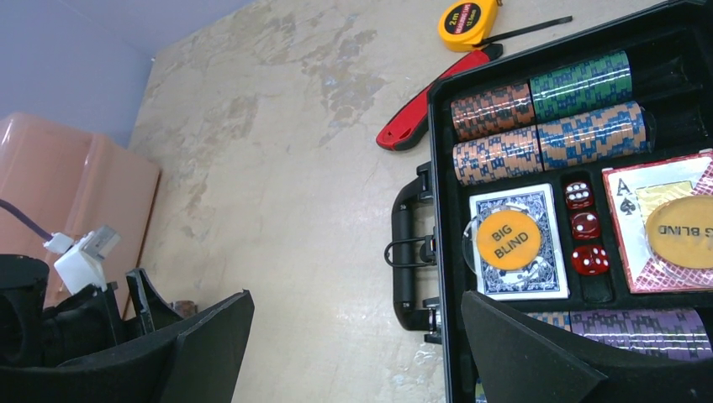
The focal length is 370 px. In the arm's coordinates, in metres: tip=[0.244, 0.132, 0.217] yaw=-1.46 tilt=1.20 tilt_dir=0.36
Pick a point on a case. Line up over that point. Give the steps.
Case: pixel (445, 211)
Spot straight below the gripper: (487, 326)
Gap right in the image ~ -0.011 m
Gap up in the image ~ 0.092 m
Image right, in the arm's axes = (cos(yaw), sin(yaw)) = (cos(-1.46), sin(-1.46)) = (0.111, -0.994)
Image up, in the arm's axes = (-sin(yaw), cos(yaw)) = (0.994, 0.111)
Move = gap right * image right + gap up * image up = -0.011 * (0.111, -0.994) + 0.092 * (0.994, 0.111) = (0.090, 0.021) m
Goal = tip + move = (0.244, 0.132) + (0.090, 0.021) = (0.334, 0.153) m
Distance to move = sqrt(0.090**2 + 0.021**2) = 0.092 m
Lined up before the move (within 0.02 m)? 0.092 >= 0.02, so no
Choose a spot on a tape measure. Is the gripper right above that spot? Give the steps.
Tape measure: pixel (467, 18)
Spot straight below the gripper: (487, 326)
Gap right in the image ~ 0.031 m (measured parallel to the ground, though from here the point appears left of the landing spot)
Gap up in the image ~ 0.311 m
Image right, in the arm's axes = (cos(yaw), sin(yaw)) = (cos(-1.46), sin(-1.46)) = (0.111, -0.994)
Image up, in the arm's axes = (-sin(yaw), cos(yaw)) = (0.994, 0.111)
Move = gap right * image right + gap up * image up = 0.031 * (0.111, -0.994) + 0.311 * (0.994, 0.111) = (0.313, 0.004) m
Goal = tip + move = (0.244, 0.132) + (0.313, 0.004) = (0.557, 0.136) m
Distance to move = sqrt(0.313**2 + 0.004**2) = 0.313 m
Lined up (within 0.02 m)? 0.313 >= 0.02, so no
